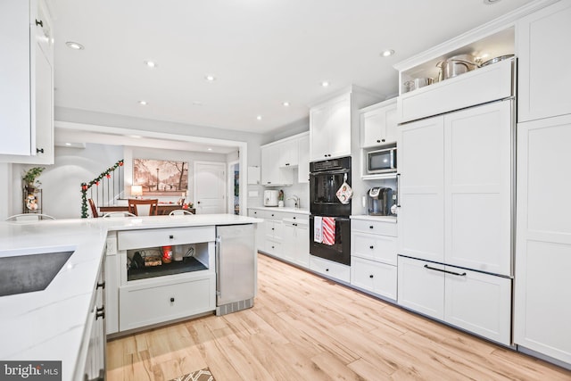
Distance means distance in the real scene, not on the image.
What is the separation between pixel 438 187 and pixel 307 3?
1824 mm

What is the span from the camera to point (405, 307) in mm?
2711

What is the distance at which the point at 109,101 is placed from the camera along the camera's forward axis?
3.82 m

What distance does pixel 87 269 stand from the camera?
1017 millimetres

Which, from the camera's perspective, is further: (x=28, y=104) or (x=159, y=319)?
(x=159, y=319)

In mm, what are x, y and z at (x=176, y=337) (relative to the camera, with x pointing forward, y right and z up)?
(2227, -882, -1188)

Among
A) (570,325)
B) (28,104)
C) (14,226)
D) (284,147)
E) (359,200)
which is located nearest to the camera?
(28,104)

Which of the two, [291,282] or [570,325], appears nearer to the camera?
[570,325]

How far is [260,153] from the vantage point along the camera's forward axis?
5750mm

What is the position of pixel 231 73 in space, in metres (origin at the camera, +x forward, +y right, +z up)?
(3.04, -0.59, 1.29)

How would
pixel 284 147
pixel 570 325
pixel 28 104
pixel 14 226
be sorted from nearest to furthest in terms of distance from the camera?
pixel 28 104, pixel 570 325, pixel 14 226, pixel 284 147

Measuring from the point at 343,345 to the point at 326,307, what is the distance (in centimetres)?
71

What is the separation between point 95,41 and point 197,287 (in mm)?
2326

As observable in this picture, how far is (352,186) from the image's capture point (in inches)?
133

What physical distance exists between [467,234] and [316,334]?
4.86ft

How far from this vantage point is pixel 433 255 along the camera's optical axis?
8.11ft

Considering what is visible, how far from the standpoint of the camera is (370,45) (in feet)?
8.07

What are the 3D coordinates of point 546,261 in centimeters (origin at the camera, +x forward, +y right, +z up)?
(184, 174, -48)

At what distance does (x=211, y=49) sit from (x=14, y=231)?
2.06 metres

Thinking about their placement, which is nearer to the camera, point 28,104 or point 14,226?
point 28,104

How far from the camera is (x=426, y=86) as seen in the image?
102 inches

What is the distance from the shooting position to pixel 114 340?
85.7 inches

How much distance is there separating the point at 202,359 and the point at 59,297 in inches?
59.0
